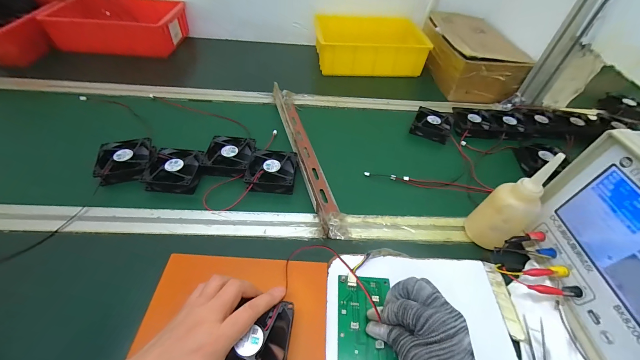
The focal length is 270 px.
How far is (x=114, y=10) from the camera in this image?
0.764 m

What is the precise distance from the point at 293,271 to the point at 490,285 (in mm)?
257

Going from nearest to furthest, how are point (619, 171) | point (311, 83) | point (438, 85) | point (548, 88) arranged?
point (619, 171) → point (548, 88) → point (438, 85) → point (311, 83)

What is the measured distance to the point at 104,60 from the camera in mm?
722

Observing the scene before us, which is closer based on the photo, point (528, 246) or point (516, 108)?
point (528, 246)

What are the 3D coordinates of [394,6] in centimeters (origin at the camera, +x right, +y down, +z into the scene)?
(29.7, -69.6, 108.8)

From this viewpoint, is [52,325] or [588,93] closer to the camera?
[52,325]

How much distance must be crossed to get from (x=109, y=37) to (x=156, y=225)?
56.1 centimetres

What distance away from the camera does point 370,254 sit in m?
0.363

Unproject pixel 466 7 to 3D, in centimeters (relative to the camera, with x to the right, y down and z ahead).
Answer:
(43.0, -50.8, 80.0)

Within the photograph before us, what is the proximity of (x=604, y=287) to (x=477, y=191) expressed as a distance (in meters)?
0.207

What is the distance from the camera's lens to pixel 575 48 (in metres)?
0.540

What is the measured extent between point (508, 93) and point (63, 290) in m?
0.934

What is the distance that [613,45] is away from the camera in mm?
472

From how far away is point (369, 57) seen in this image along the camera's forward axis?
0.707m

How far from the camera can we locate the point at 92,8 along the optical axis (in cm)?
73.3

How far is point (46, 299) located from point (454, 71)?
84.8 cm

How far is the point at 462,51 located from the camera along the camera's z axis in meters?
0.622

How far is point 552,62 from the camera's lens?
22.50 inches

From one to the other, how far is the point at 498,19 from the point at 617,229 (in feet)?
2.403

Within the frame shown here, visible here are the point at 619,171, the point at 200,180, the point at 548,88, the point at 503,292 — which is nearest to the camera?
the point at 619,171

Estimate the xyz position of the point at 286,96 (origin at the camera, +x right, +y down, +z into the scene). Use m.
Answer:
(-0.077, -0.194, 0.633)

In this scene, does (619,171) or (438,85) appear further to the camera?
(438,85)
